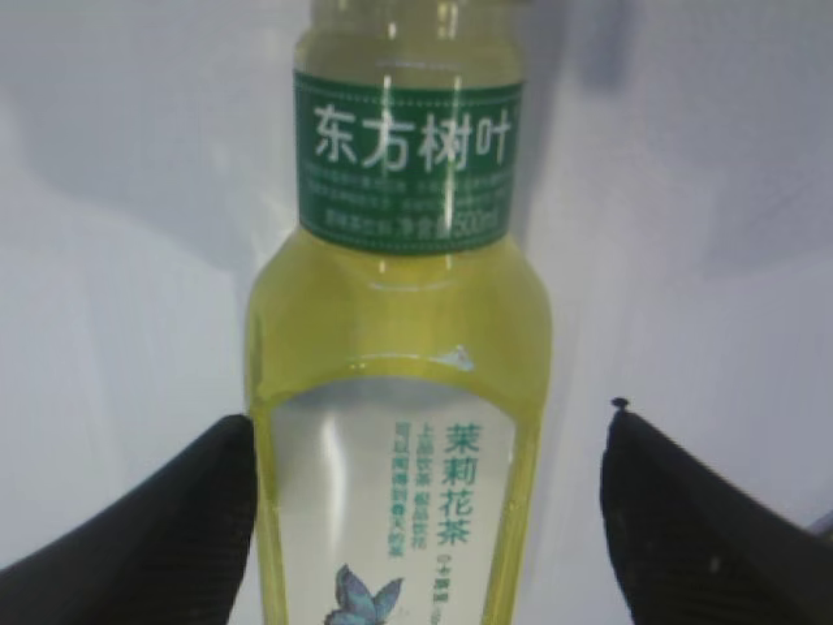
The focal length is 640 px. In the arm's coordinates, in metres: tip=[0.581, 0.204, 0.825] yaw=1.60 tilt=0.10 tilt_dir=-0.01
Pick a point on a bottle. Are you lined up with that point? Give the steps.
Bottle: pixel (397, 335)
Going straight down, the gripper lands at: (428, 460)
Offset right in the picture: about -0.005 m
Offset up in the picture: about 0.029 m
Picture right, in the arm's axes = (cos(yaw), sin(yaw)) = (cos(1.60), sin(1.60)) = (-0.029, 1.000)
Picture up, in the arm's axes = (-sin(yaw), cos(yaw)) = (-1.000, -0.029)
Move = offset right * picture right + offset up * picture up = -0.005 * (-0.029, 1.000) + 0.029 * (-1.000, -0.029) = (-0.029, -0.006) m
Goal = tip + move = (0.581, 0.204) + (-0.029, -0.006) = (0.552, 0.198) m
Length of the move = sqrt((-0.029)^2 + (-0.006)^2) = 0.030 m
Lined up (within 0.02 m)? 0.030 >= 0.02, so no
